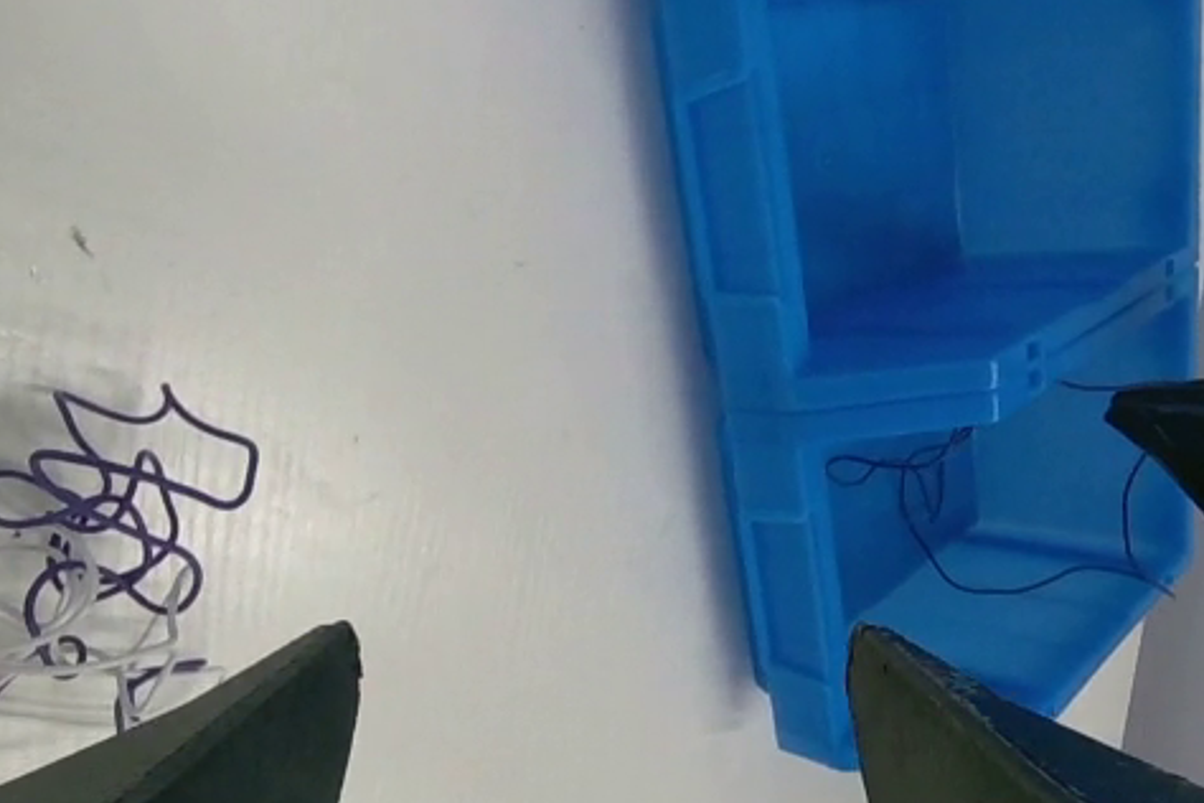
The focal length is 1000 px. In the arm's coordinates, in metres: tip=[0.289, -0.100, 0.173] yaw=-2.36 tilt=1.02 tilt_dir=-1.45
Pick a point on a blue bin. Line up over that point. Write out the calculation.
Blue bin: pixel (936, 100)
Going straight down, the gripper lands at: (177, 529)
Error right in the image ≈ 0.367 m
Error up in the image ≈ 0.173 m
Image right, in the arm's axes = (cos(yaw), sin(yaw)) = (cos(-2.36), sin(-2.36)) = (-0.710, -0.704)
Image up, in the arm's axes = (-sin(yaw), cos(yaw)) = (0.704, -0.710)
Move = error right · image right + error up · image up = 0.367 · (-0.710, -0.704) + 0.173 · (0.704, -0.710) = (-0.139, -0.381) m
Target = tip + move = (0.289, -0.100) + (-0.139, -0.381) = (0.150, -0.481) m
Length of the move = √((-0.139)² + (-0.381)²) = 0.406 m
Lined up to begin with (within 0.02 m)? 0.406 ≥ 0.02, so no
